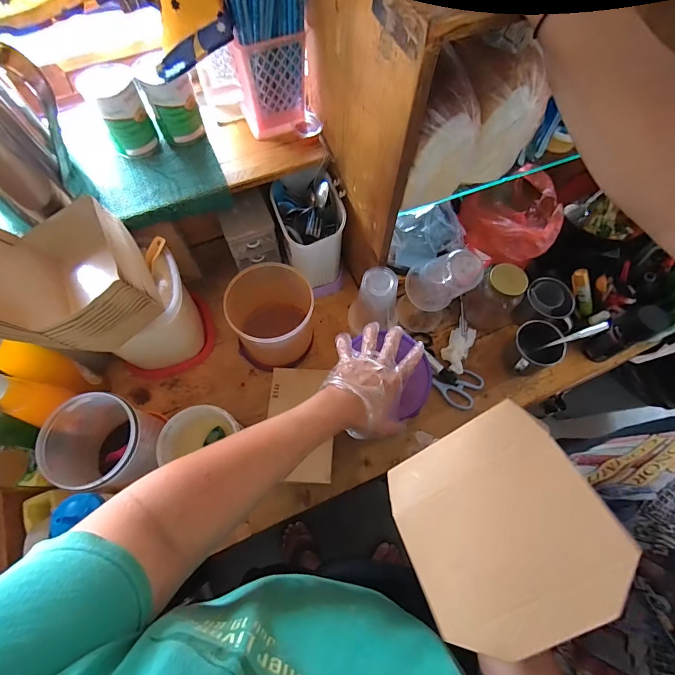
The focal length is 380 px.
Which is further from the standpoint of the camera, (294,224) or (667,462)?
(294,224)

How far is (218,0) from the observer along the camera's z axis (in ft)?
1.543

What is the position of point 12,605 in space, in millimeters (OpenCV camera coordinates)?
(-181, 150, 212)

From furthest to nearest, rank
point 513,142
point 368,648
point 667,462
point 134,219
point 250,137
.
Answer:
point 250,137 → point 134,219 → point 513,142 → point 667,462 → point 368,648

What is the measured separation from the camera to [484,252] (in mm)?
743

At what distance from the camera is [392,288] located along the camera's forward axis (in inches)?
23.53

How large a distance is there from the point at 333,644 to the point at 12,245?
23.52 inches

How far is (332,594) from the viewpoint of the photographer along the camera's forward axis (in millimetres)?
393

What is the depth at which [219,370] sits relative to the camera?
718mm

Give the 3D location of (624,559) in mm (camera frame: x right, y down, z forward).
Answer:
(237, 183, 313)

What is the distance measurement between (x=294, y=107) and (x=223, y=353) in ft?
1.476

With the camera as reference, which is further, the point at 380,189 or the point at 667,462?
the point at 380,189

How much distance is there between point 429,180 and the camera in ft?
1.574

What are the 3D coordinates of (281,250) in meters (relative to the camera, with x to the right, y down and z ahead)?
(-0.113, -0.174, 0.757)

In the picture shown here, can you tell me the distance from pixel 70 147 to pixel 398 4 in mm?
1002

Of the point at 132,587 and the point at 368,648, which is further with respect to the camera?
the point at 368,648

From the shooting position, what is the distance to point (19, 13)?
0.519m

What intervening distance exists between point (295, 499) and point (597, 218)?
73.8cm

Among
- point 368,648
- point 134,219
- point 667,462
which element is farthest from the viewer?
point 134,219

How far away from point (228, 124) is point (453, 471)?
65.6 centimetres

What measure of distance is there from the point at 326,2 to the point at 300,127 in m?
0.192

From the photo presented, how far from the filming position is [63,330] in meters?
0.431

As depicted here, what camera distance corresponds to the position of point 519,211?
2.519 ft
